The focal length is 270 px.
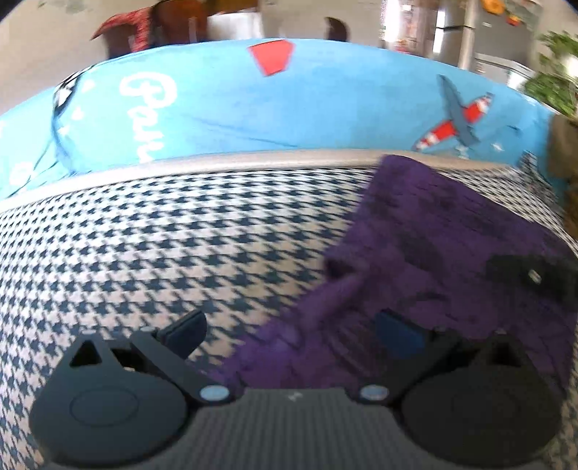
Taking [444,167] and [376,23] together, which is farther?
[376,23]

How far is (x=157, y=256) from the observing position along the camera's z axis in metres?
0.249

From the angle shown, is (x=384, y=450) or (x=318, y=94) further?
(x=318, y=94)

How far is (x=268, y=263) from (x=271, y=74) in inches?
9.65

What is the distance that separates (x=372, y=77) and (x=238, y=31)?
153.5cm

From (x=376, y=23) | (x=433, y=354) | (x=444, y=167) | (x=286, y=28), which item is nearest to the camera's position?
(x=433, y=354)

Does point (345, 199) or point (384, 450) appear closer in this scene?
point (384, 450)

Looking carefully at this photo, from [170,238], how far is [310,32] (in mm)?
2618

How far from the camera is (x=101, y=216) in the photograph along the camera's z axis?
11.55 inches

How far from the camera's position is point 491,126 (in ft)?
1.176

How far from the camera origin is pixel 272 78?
1.027 ft

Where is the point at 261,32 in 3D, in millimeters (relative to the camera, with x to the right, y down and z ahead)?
(-181, -1320, 1399)

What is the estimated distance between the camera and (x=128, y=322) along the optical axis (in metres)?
0.197

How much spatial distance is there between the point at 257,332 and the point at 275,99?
0.928 feet

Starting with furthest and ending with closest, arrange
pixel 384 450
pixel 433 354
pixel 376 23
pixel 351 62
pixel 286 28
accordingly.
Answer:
1. pixel 376 23
2. pixel 286 28
3. pixel 351 62
4. pixel 433 354
5. pixel 384 450

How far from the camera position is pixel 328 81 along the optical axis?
321 mm

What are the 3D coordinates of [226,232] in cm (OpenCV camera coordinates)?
(-6.4, -0.2, 27.4)

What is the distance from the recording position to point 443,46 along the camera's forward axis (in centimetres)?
154.6

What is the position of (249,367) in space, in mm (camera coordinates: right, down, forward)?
(-28, 91, 169)

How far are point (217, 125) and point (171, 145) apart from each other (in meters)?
0.069

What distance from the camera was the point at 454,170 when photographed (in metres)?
0.389

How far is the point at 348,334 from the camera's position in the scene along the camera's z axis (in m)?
0.182

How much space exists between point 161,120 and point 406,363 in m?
0.375
